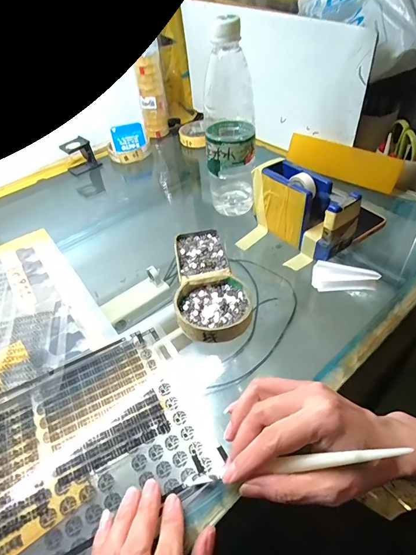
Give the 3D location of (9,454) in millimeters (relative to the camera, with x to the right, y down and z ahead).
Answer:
(-162, 144, 274)

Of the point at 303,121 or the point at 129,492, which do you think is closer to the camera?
the point at 129,492

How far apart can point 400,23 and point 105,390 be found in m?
0.58

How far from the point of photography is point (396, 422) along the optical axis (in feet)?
0.82

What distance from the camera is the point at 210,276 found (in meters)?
0.38

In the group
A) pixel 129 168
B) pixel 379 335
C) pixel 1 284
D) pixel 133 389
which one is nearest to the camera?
pixel 133 389

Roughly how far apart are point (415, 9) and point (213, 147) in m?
0.34

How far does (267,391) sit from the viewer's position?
0.855 ft

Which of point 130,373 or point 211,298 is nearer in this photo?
point 130,373

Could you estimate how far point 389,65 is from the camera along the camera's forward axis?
19.65 inches

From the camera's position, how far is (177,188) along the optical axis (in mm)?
929

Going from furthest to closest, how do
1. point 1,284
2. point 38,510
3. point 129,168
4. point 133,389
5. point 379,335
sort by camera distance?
point 129,168 → point 1,284 → point 379,335 → point 133,389 → point 38,510

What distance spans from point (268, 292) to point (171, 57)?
555mm

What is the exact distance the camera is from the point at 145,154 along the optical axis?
0.68 meters

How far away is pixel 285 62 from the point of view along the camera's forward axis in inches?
21.67

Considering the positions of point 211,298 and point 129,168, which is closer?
point 211,298

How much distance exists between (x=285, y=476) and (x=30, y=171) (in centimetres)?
67.8

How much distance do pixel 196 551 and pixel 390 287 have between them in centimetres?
52.6

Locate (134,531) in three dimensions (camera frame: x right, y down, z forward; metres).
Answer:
(-0.047, 0.164, 0.213)

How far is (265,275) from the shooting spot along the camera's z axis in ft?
2.11

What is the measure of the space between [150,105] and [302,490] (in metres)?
0.72

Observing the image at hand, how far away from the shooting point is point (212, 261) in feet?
1.38

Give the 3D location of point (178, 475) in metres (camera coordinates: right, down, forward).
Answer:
(-0.023, 0.153, 0.256)
